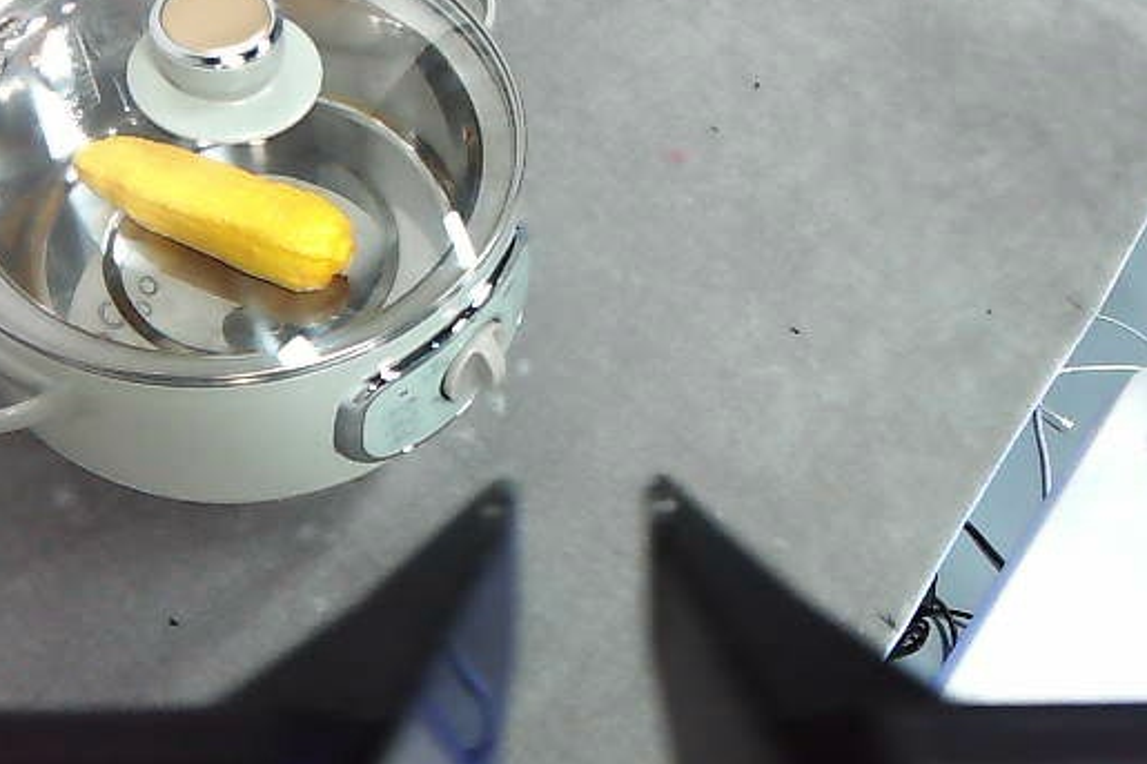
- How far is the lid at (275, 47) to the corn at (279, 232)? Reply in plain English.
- The distance is about 105 millimeters.
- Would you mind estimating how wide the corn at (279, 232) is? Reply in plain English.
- It measures about 41 millimeters.
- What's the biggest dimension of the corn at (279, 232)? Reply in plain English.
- It's about 128 millimeters long.
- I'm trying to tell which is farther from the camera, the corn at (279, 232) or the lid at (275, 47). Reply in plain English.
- The farther one is the corn.
